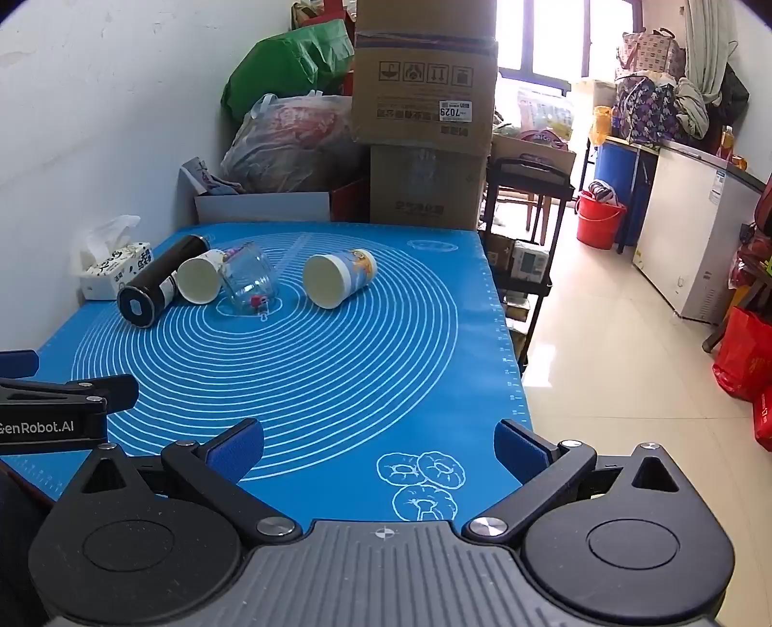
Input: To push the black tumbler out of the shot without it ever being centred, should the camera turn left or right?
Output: Right.
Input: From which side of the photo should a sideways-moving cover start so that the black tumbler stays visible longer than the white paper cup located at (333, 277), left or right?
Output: Right.
